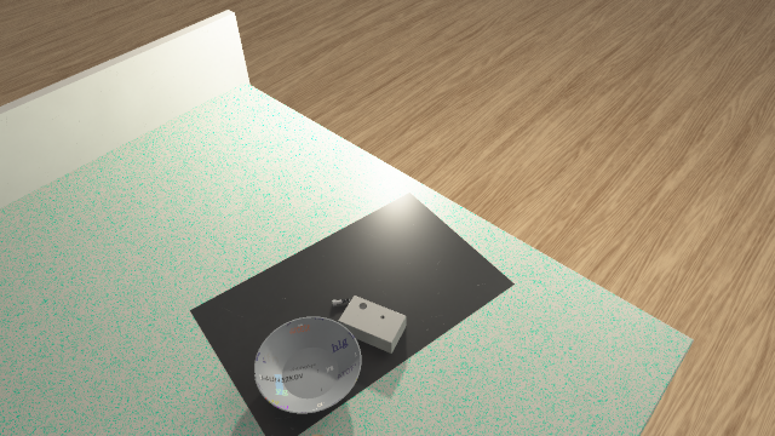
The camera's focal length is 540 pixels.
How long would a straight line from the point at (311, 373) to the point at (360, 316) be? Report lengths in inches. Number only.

3.7

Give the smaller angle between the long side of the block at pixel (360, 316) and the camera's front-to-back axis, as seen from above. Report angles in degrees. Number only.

64

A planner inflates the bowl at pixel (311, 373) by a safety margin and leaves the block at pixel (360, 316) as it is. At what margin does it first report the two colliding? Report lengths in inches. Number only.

0.4

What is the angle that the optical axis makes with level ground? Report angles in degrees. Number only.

46

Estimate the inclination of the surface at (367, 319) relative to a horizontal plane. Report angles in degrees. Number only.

0

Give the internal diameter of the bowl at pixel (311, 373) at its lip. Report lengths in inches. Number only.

4.9

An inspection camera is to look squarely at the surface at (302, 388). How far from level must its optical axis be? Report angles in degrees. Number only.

90

